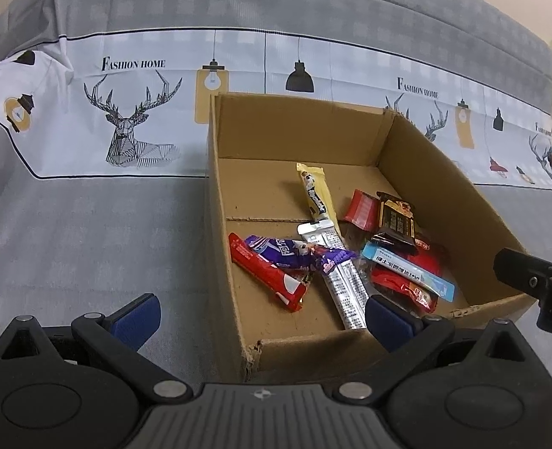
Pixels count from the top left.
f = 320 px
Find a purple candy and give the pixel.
(295, 254)
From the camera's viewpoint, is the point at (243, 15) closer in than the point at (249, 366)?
nope
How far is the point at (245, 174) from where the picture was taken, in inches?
16.5 inches
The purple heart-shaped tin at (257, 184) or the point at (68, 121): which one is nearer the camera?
I'd need a view that shows the purple heart-shaped tin, and this one doesn't.
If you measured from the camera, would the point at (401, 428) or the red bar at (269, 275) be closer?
the point at (401, 428)
